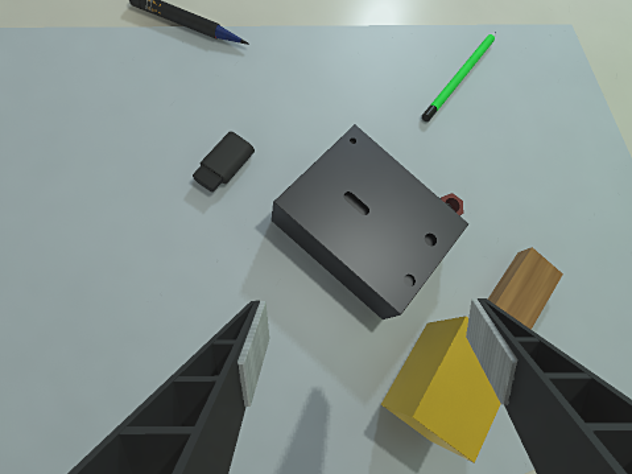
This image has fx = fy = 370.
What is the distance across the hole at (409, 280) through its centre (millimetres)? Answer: roughly 8 millimetres
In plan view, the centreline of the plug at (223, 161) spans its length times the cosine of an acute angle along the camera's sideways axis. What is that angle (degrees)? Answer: roughly 56 degrees
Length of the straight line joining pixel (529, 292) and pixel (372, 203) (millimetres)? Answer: roughly 142 millimetres
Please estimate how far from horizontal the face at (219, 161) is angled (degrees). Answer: roughly 0 degrees
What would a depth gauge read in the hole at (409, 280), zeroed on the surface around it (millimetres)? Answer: roughly 4 millimetres
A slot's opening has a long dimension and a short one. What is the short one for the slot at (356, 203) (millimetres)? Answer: roughly 8 millimetres
